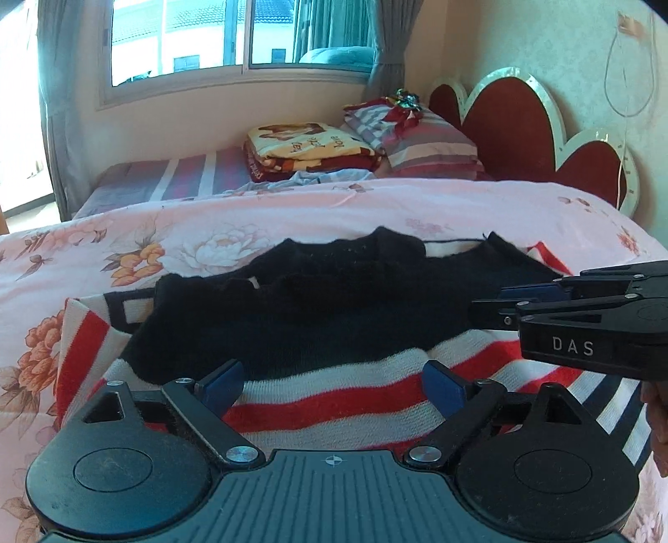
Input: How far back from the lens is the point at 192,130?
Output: It's 140.2 cm away.
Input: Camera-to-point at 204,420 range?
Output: Around 7.4 cm.
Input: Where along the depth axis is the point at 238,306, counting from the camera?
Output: Looks like 21.2 cm.
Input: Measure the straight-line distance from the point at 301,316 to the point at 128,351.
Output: Best guess: 11.6 cm.
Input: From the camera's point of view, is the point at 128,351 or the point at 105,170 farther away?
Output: That would be the point at 105,170.
